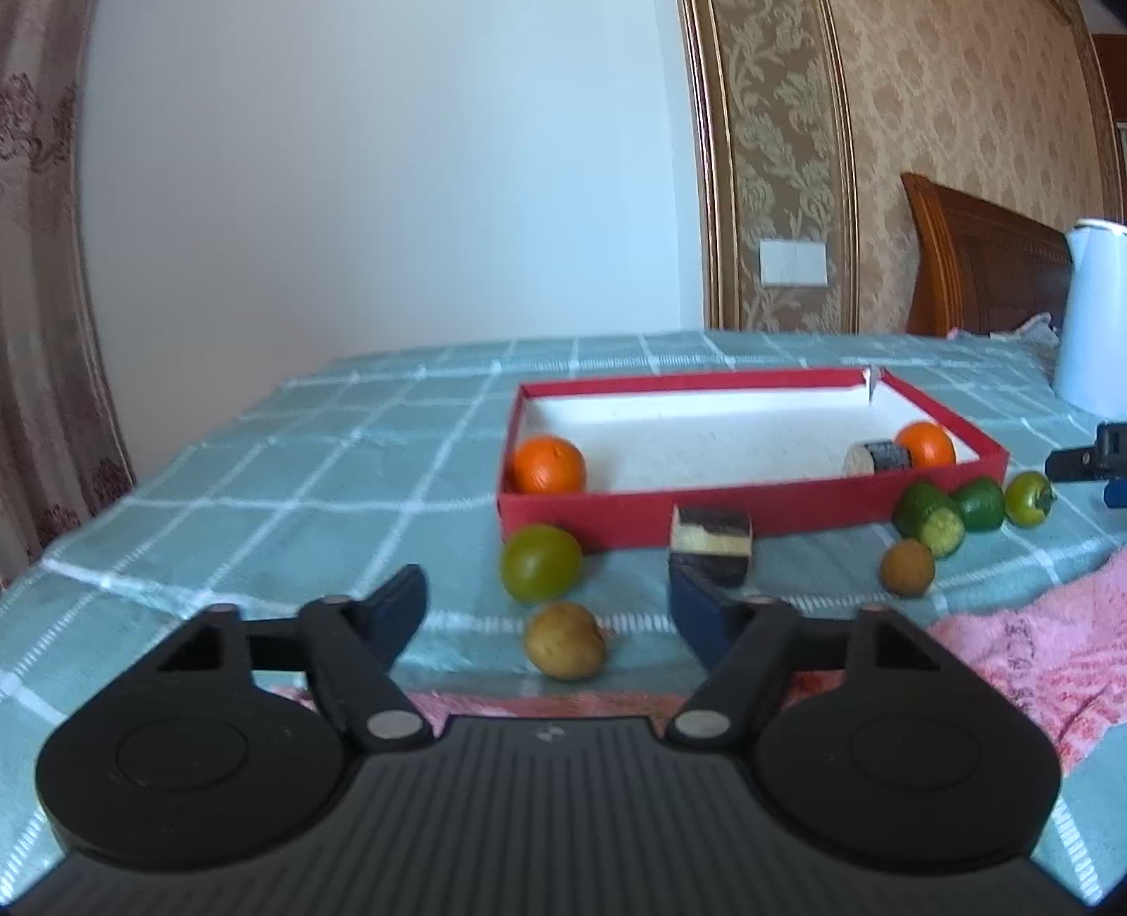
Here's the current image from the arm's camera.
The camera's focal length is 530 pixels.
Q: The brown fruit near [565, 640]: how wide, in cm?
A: Maybe 2.8 cm.
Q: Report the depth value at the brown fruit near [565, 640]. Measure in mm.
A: Looks like 168 mm.
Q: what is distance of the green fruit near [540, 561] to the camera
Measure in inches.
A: Looks like 8.2 in.
